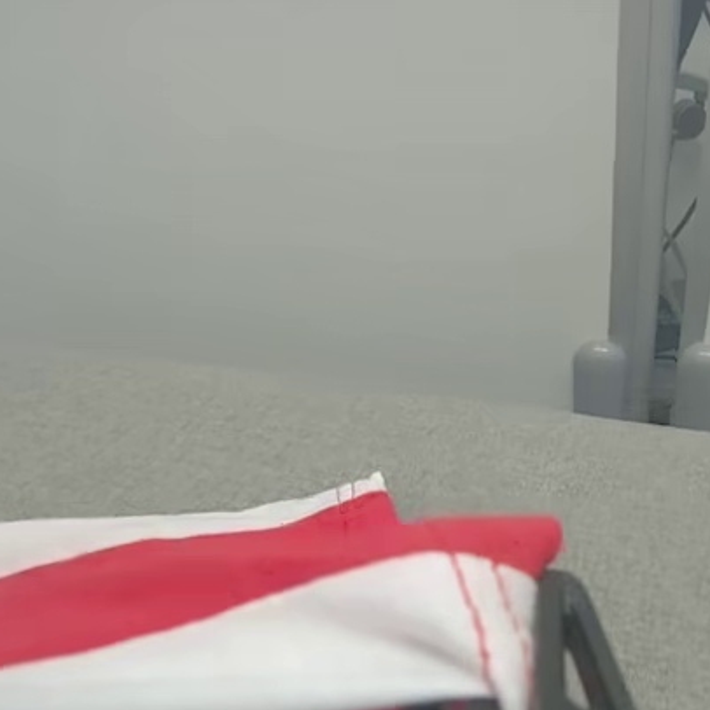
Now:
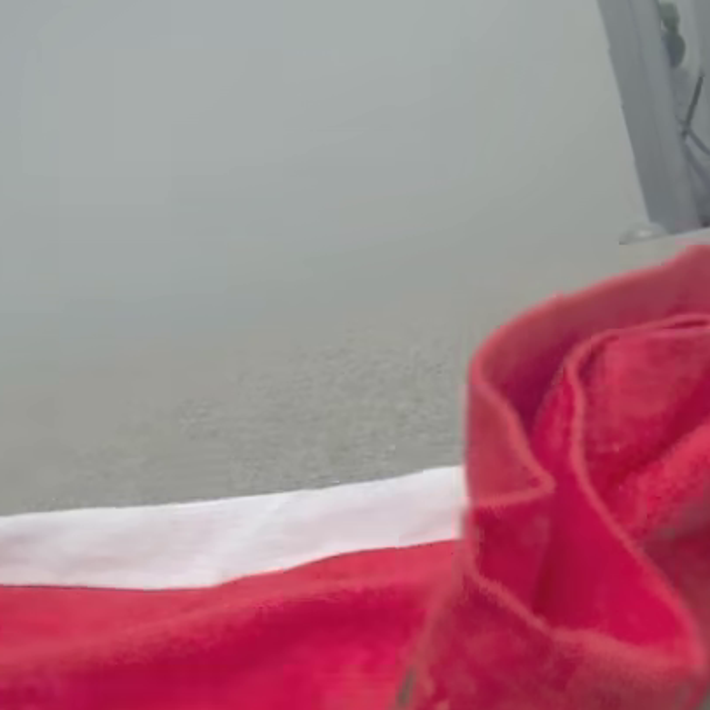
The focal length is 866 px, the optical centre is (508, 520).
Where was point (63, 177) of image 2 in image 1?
[54, 107]
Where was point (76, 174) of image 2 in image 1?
[68, 108]
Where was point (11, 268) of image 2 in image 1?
out of view
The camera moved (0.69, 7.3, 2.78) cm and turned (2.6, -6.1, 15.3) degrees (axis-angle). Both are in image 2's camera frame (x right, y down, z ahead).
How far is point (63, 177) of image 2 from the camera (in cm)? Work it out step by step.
Match in image 1: (54, 107)
Lens distortion: small
Without the rotation = (54, 107) rotated by (-2.6, 6.1, -15.3) degrees = (92, 286)
Disparity in y = 286 − 177 = 109 px
Pixels from centre = 286 − 520 = -234 px
Depth = (focal length × move down − pixels from centre × move ahead) ÷ disparity = (866 × 7.3 − (-234) × 2.78) ÷ 109 = (6321.8 − (-650.52)) ÷ 109 = 6972.32 ÷ 109 = 64.0 cm
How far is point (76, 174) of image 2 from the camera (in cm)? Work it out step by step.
Match in image 1: (68, 108)
Lens distortion: small
Without the rotation = (68, 108) rotated by (-2.6, 6.1, -15.3) degrees = (104, 283)
Disparity in y = 283 − 174 = 109 px
Pixels from centre = 283 − 520 = -237 px
Depth = (focal length × move down − pixels from centre × move ahead) ÷ disparity = (866 × 7.3 − (-237) × 2.78) ÷ 109 = (6321.8 − (-658.86)) ÷ 109 = 6980.66 ÷ 109 = 64.0 cm
